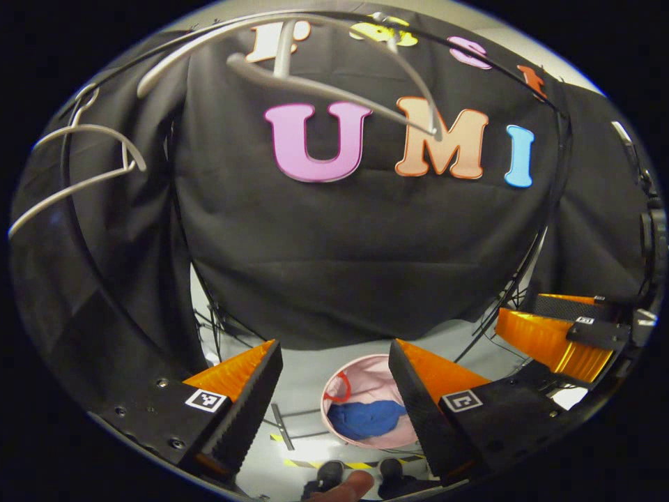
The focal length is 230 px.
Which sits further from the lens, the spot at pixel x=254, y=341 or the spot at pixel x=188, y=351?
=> The spot at pixel x=254, y=341.
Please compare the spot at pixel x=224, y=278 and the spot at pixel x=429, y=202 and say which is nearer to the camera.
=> The spot at pixel x=429, y=202.
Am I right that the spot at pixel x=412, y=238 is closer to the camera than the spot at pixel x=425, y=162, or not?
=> No.
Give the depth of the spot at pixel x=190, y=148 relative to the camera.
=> About 0.51 m.
